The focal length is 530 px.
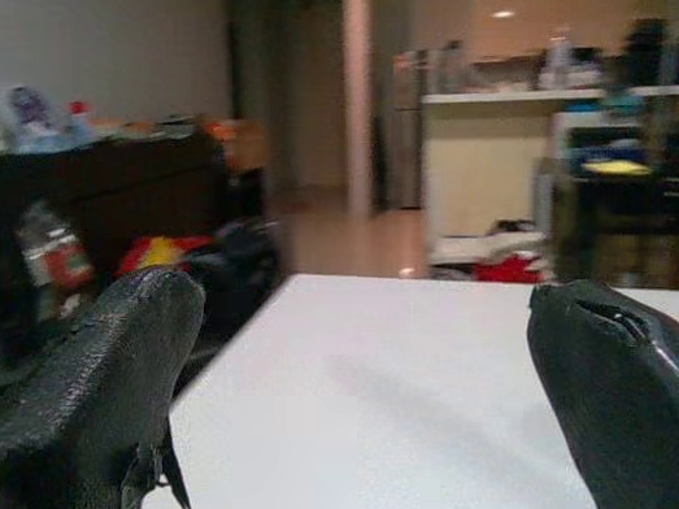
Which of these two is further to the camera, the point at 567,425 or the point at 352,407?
the point at 352,407

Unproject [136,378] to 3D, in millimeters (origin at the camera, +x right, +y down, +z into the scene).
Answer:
(-28, 17, 73)

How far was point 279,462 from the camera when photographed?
1.281ft

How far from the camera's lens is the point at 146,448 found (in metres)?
0.076

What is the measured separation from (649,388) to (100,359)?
7.0 cm

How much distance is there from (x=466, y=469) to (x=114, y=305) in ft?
1.171

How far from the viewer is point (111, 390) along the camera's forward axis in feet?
0.215

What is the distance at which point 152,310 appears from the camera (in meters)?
0.079

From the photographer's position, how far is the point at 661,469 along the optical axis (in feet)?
0.227

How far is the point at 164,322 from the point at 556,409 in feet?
0.226

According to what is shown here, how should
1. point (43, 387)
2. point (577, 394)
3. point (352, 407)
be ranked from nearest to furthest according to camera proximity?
1. point (43, 387)
2. point (577, 394)
3. point (352, 407)

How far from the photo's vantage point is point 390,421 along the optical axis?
0.438 metres

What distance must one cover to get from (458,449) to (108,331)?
0.376 meters

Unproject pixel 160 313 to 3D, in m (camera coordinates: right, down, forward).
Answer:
(-0.028, 0.009, 0.081)

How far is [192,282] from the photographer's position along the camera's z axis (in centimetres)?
9.5

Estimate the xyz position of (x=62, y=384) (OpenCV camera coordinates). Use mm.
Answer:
(-33, 16, 62)

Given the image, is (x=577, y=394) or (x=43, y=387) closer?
(x=43, y=387)

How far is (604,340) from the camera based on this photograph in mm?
79

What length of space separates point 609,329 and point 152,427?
2.71 inches

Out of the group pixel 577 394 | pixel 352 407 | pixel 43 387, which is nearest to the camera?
pixel 43 387

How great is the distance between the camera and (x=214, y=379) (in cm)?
51.2
